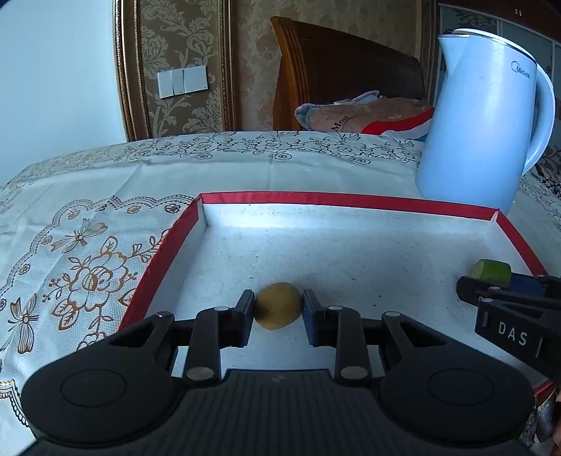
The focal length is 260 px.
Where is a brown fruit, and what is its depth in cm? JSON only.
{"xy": [277, 307], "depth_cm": 13.9}
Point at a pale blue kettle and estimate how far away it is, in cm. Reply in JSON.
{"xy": [480, 148], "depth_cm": 22.1}
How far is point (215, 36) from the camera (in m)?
0.71
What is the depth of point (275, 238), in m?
0.23
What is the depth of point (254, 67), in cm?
92.8
